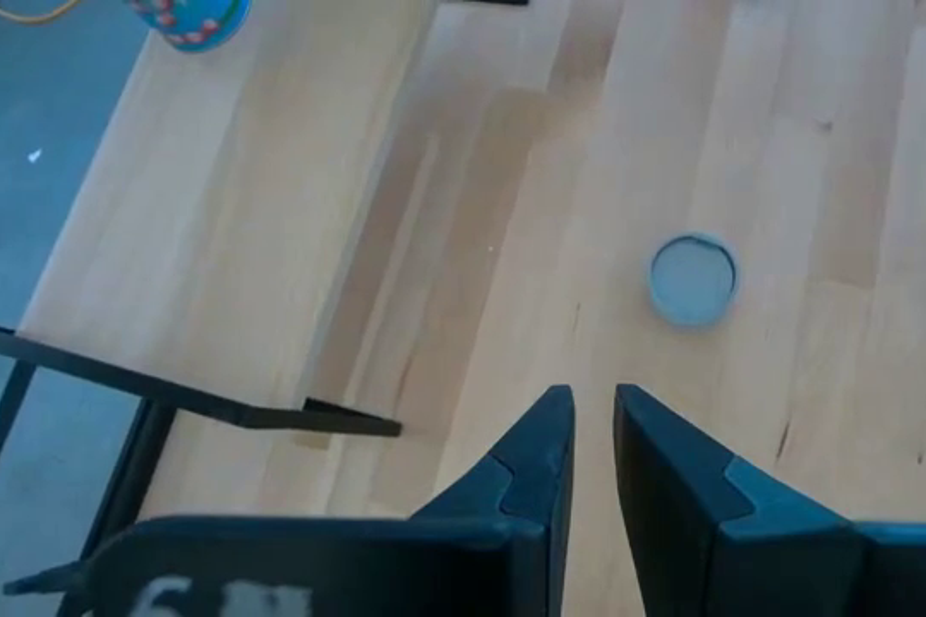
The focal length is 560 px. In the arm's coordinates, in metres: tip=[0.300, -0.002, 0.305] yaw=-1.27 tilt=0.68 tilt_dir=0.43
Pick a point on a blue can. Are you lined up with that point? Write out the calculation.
Blue can: at (196, 33)
Where the gripper would land, going straight down: (601, 476)
Error right in the picture ≈ -0.245 m
Error up in the picture ≈ 0.269 m
Picture right, in the arm's axes = (cos(yaw), sin(yaw)) = (cos(-1.27), sin(-1.27)) = (0.296, -0.955)
Picture up, in the arm's axes = (-sin(yaw), cos(yaw)) = (0.955, 0.296)
Move = error right · picture right + error up · picture up = -0.245 · (0.296, -0.955) + 0.269 · (0.955, 0.296) = (0.184, 0.314) m
Goal = tip + move = (0.300, -0.002) + (0.184, 0.314) = (0.484, 0.312) m
Length of the move = √(0.184² + 0.314²) = 0.364 m
Lined up (within 0.02 m)? 0.364 ≥ 0.02, so no
